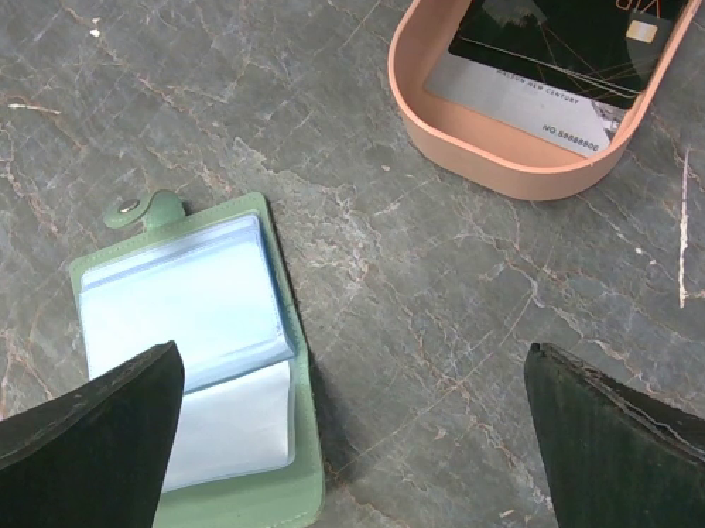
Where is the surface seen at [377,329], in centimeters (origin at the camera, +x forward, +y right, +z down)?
(26.6, 1.1, 2.9)

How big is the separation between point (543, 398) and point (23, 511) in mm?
103

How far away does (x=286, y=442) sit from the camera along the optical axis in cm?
22.2

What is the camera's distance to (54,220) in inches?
12.39

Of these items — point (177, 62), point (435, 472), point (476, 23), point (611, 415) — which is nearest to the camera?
point (611, 415)

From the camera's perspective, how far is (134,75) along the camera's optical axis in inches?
12.84

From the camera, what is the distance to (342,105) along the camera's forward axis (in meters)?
0.296

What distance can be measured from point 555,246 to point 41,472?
0.221 meters

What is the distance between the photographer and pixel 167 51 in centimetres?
32.6

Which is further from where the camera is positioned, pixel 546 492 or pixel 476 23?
pixel 476 23

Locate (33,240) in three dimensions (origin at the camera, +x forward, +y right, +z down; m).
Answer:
(0.315, -0.164, -0.012)

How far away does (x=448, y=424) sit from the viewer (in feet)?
0.818

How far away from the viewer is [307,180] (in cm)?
29.0

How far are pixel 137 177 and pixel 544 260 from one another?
0.201m

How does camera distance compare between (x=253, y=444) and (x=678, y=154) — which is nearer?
(x=253, y=444)

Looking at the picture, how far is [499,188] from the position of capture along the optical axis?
25.3 centimetres

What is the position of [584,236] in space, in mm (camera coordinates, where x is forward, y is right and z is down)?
(257, 98, -12)

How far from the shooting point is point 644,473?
0.087 m

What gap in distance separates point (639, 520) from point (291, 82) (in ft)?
0.857

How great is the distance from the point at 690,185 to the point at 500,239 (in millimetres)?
80

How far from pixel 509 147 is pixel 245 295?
0.435 feet

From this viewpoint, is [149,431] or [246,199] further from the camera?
[246,199]

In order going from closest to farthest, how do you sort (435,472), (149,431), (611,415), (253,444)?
(611,415) → (149,431) → (253,444) → (435,472)
